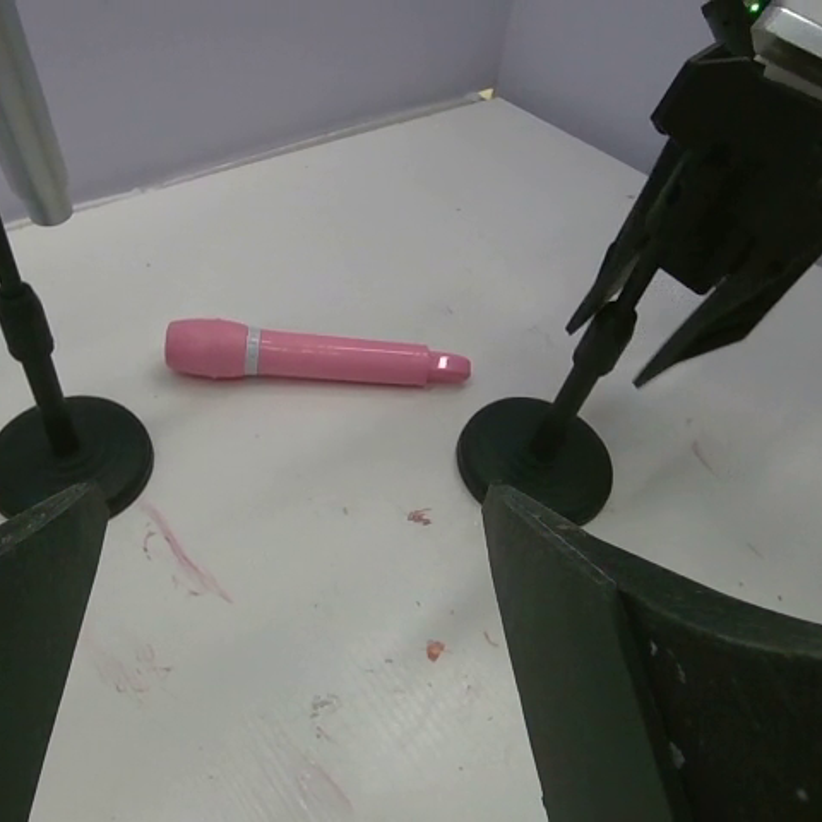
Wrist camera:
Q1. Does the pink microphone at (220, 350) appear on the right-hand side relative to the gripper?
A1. No.

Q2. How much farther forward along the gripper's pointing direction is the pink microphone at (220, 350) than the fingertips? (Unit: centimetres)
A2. About 27.7 centimetres.

